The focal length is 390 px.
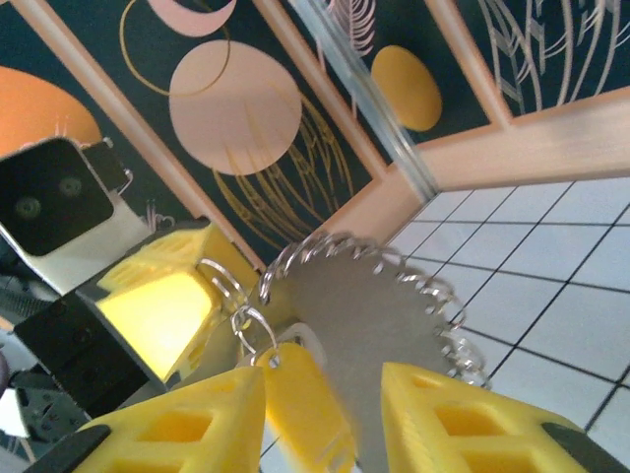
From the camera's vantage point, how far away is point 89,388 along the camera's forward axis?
0.16 meters

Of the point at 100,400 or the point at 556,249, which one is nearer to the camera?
the point at 100,400

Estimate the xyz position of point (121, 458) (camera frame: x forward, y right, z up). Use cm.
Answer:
(5.8, -2.9, -3.3)

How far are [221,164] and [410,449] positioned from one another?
72.5cm

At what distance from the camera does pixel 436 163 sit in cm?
83.7

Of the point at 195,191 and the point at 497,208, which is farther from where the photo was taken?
the point at 195,191

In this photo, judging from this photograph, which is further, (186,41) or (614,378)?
(186,41)

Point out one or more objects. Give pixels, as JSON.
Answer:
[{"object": "yellow-headed key", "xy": [294, 394]}]

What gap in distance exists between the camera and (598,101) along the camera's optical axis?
502 millimetres

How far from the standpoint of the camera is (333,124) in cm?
82.1

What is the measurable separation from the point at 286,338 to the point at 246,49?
29.35 inches

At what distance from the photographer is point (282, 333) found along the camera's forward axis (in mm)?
127

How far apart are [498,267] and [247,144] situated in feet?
1.63

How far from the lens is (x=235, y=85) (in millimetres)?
743

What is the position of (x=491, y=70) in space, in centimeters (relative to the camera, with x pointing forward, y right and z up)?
(58.9, 27.0, 25.9)

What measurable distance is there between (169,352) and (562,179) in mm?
657

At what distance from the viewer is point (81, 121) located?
649mm

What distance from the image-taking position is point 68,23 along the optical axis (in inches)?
24.97
